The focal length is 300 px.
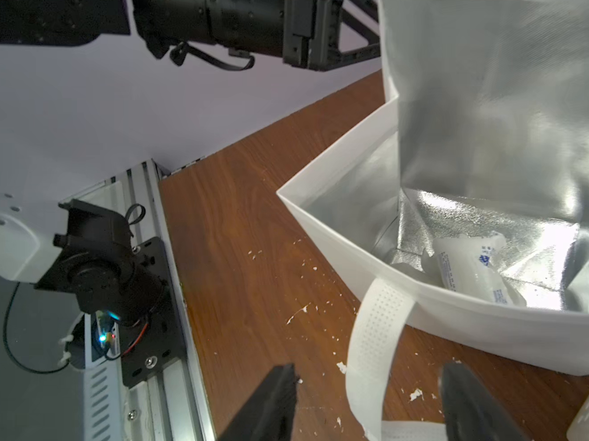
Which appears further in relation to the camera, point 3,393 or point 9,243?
point 3,393

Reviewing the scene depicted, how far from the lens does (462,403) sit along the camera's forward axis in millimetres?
74

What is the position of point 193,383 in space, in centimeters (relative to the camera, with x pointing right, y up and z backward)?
(-11.1, -17.6, -38.0)

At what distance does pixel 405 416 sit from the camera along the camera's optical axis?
0.942 feet

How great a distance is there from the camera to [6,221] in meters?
0.32

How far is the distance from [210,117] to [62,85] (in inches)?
8.50

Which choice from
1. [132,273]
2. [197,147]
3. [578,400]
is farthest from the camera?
[197,147]

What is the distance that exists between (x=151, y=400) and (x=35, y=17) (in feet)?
1.13

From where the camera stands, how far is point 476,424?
6.7 cm

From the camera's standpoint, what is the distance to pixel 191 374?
0.39 metres

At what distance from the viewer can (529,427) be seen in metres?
0.25

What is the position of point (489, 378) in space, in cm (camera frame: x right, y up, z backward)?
(20.0, -15.2, -27.8)

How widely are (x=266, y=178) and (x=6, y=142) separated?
1.254 feet

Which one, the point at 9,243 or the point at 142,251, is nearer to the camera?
the point at 9,243

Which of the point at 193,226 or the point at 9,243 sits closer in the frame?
the point at 9,243

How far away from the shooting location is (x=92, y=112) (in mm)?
577

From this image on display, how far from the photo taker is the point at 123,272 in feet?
1.26

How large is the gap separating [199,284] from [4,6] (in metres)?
0.32

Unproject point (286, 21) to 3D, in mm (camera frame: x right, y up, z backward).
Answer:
(-4, 143, -232)

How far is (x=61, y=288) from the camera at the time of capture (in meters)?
0.36

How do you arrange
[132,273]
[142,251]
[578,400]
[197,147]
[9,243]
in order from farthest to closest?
1. [197,147]
2. [142,251]
3. [132,273]
4. [9,243]
5. [578,400]

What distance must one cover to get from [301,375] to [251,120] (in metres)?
0.52

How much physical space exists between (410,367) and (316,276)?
15.9cm
